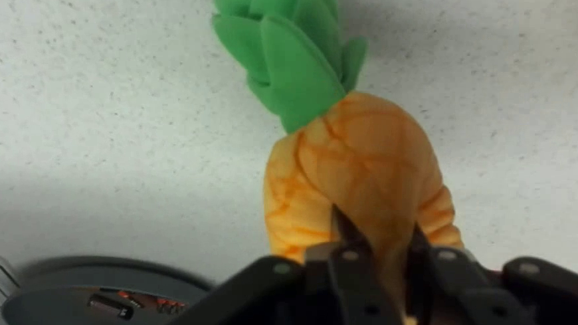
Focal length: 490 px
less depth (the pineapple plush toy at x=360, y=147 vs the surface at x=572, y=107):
pineapple plush toy at x=360, y=147
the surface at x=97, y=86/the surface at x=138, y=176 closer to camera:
surface at x=97, y=86
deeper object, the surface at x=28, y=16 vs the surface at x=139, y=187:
surface at x=139, y=187
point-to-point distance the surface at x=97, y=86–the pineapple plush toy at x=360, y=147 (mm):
192
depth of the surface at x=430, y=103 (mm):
284
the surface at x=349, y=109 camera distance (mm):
165
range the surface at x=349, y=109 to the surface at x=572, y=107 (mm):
185
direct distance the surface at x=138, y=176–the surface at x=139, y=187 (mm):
15
